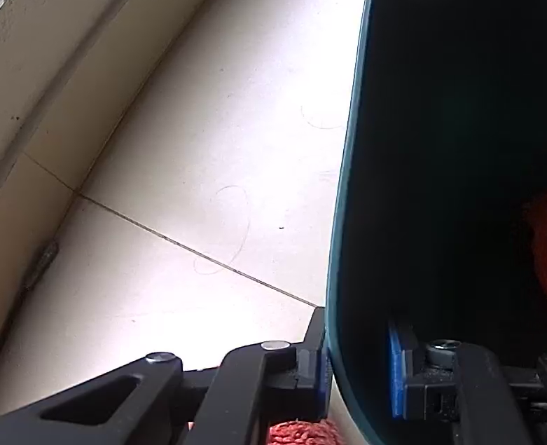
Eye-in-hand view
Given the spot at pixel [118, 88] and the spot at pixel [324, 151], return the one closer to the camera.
It looks like the spot at pixel [324, 151] is nearer.
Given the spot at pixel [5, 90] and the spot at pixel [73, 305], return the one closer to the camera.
It looks like the spot at pixel [5, 90] is nearer.
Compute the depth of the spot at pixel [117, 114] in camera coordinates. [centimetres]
The depth is 56.5 cm.
